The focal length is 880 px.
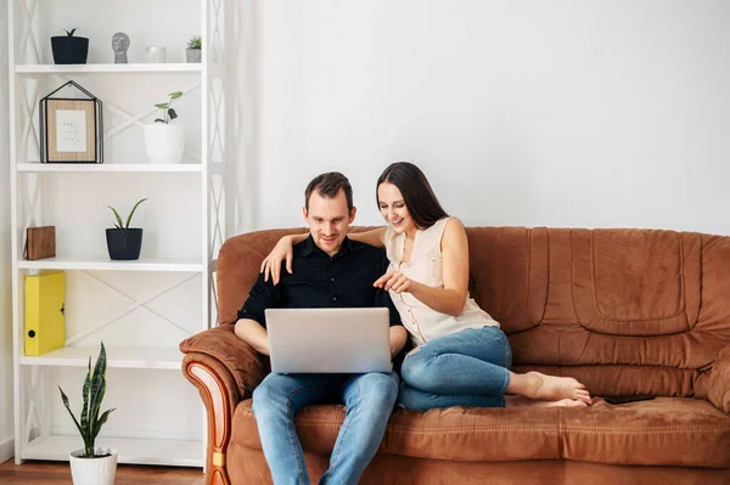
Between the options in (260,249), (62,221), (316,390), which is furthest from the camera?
(62,221)

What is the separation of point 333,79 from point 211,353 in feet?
4.78

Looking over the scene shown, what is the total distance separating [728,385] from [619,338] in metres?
0.48

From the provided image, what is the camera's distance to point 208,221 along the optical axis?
140 inches

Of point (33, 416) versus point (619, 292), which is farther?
point (33, 416)

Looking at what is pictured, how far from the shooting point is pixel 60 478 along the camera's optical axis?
353cm

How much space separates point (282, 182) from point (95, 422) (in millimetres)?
1261

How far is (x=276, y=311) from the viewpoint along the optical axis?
253cm

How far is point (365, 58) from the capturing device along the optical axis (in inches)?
147

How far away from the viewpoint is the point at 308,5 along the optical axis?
3748mm

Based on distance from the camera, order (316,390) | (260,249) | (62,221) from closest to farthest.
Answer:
(316,390), (260,249), (62,221)

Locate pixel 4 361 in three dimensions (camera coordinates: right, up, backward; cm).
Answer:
(-154, -51, -378)

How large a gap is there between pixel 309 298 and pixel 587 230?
1074 mm

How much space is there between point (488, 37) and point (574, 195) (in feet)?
2.43

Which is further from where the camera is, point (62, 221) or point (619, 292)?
point (62, 221)

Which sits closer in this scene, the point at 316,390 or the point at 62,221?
the point at 316,390

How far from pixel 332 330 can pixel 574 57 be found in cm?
174

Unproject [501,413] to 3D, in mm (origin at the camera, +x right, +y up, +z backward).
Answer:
(416, -522, -2691)

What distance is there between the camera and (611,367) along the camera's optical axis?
3.15m

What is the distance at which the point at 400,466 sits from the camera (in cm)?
270

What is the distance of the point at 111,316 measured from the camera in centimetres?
392

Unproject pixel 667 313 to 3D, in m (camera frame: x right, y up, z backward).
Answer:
(1.08, -0.25, -3.15)

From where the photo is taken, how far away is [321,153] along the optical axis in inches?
149
